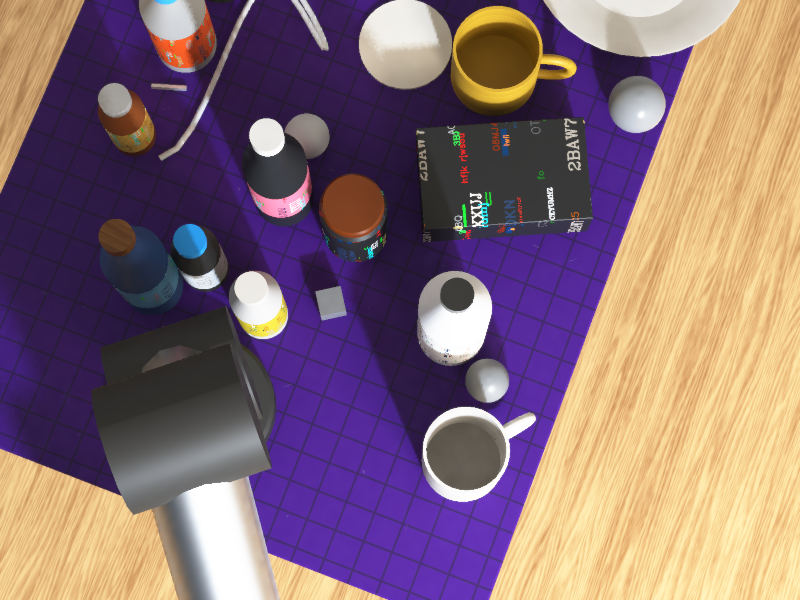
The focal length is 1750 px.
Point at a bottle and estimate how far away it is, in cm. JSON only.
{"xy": [139, 267], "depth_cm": 157.3}
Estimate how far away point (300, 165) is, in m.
1.609
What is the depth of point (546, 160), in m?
1.702
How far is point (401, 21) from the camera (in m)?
1.785
